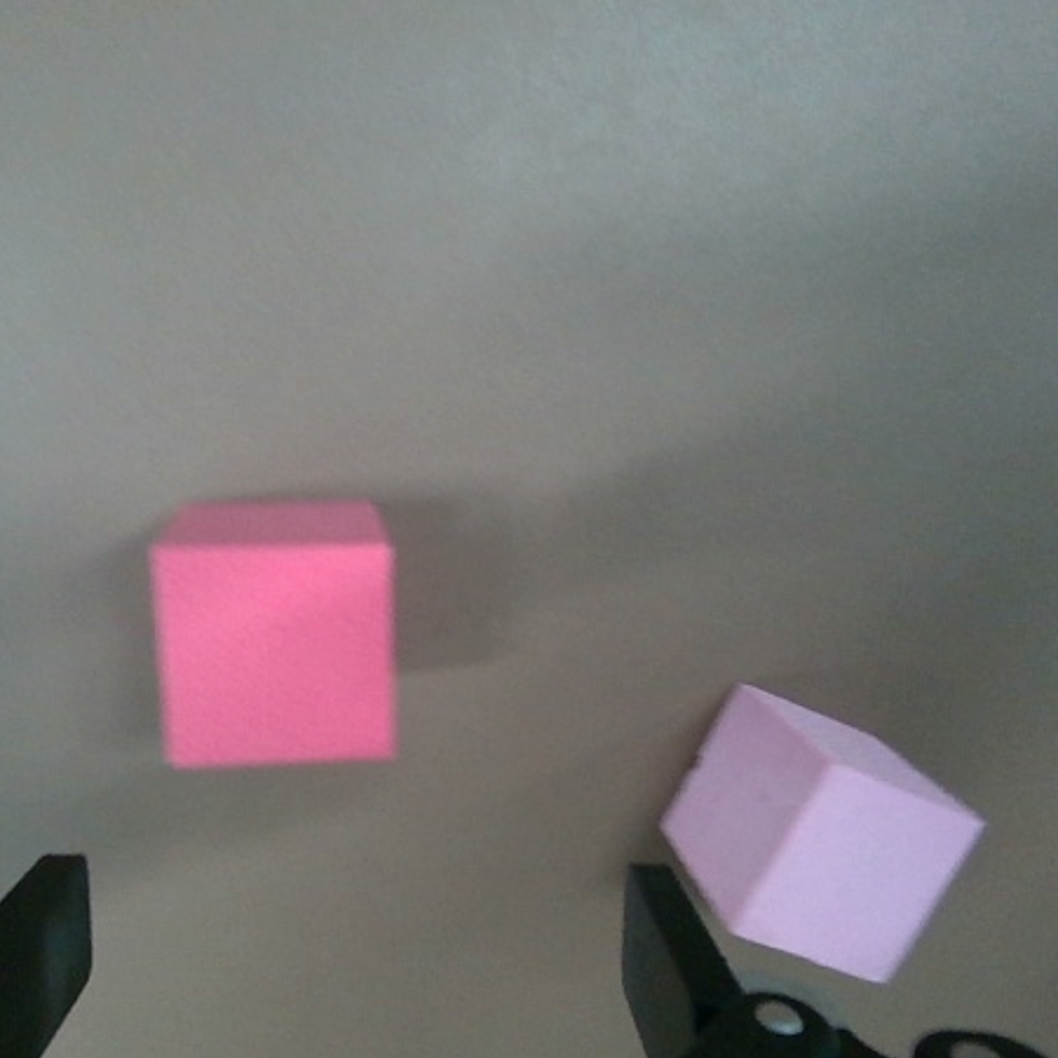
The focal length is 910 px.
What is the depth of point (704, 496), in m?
0.297
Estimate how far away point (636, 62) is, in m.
0.260
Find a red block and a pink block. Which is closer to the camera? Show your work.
Red block: pixel (275, 632), depth ≈ 23.1 cm
Pink block: pixel (819, 833), depth ≈ 26.1 cm
Comparison: 23.1 < 26.1
Closer to the camera: red block
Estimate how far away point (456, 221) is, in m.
0.266
